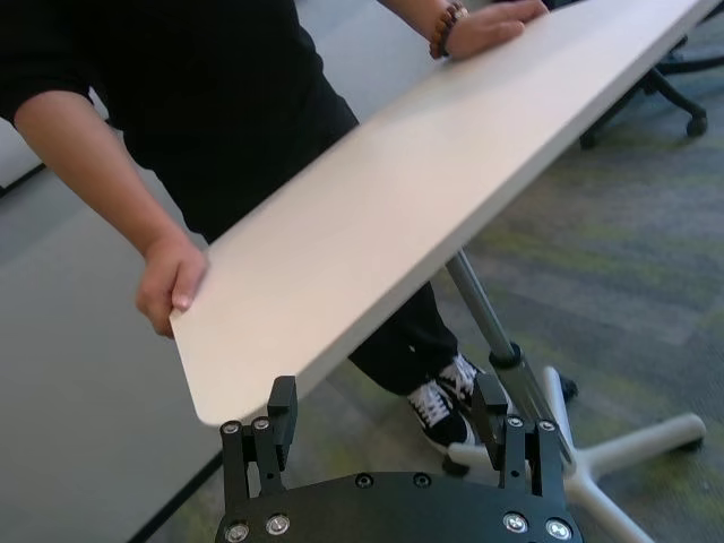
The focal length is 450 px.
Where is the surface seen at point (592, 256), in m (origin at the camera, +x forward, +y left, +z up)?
(1.311, -0.699, 0.059)

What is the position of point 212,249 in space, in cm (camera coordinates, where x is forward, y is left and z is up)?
(59.9, 19.6, 3.6)

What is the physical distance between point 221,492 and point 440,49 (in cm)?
135.8

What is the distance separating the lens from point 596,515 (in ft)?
2.492

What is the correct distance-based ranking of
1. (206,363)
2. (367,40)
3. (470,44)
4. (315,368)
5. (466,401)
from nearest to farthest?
1. (315,368)
2. (206,363)
3. (470,44)
4. (466,401)
5. (367,40)

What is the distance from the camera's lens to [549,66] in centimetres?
43.4

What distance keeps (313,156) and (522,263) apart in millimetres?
925

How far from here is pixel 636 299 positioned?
3.697 ft

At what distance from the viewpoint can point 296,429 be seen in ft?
4.604

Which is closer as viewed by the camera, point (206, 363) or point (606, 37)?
point (206, 363)

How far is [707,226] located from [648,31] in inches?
41.84

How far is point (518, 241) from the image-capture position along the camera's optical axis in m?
1.534

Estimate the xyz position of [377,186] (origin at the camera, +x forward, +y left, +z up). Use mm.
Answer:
(442, -20, 90)

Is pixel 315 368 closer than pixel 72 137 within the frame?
Yes

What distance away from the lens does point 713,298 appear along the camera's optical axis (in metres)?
1.026

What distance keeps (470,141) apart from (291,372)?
0.261 metres

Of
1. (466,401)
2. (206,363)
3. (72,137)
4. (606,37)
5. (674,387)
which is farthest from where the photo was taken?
(466,401)

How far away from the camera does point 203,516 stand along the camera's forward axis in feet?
4.382

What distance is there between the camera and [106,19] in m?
0.558

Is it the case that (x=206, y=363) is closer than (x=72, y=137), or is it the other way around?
(x=206, y=363)

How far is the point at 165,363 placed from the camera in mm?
1321

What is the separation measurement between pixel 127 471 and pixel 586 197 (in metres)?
1.728

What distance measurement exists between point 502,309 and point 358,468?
24.48 inches
